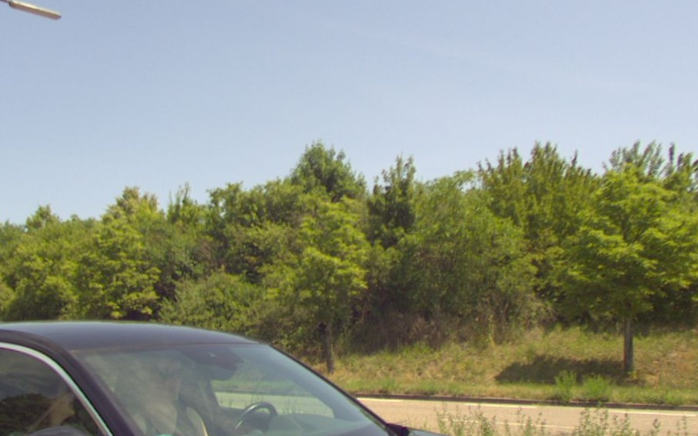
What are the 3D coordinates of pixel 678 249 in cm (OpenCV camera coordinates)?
(948, 101, 2595)

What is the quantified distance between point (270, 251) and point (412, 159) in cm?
669

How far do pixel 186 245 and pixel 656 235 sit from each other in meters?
19.3

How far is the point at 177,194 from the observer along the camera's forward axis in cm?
4062

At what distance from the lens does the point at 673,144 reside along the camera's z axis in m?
38.5

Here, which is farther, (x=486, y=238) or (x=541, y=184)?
(x=541, y=184)

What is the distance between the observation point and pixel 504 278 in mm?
29616

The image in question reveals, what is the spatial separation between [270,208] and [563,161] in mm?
11863

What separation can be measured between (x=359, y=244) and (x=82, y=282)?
1184cm

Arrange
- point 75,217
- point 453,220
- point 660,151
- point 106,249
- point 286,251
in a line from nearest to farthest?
point 453,220, point 106,249, point 286,251, point 660,151, point 75,217

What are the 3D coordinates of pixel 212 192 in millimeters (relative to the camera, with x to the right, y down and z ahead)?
(-6416, -1208, 38187)

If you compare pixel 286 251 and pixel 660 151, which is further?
pixel 660 151

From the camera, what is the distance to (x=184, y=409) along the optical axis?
3876 mm

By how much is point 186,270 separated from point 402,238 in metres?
9.44

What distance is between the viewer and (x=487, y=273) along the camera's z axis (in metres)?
30.5

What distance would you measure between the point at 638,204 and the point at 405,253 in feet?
26.0

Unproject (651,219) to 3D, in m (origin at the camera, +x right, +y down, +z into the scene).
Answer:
(8.75, 0.13, 26.16)

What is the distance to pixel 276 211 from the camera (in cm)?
3588

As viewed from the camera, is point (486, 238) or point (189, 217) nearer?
point (486, 238)

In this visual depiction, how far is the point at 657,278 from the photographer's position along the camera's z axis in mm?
25109

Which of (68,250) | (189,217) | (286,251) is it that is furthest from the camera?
(189,217)

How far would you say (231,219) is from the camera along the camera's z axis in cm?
3630

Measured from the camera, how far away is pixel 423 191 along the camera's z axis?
33614 mm
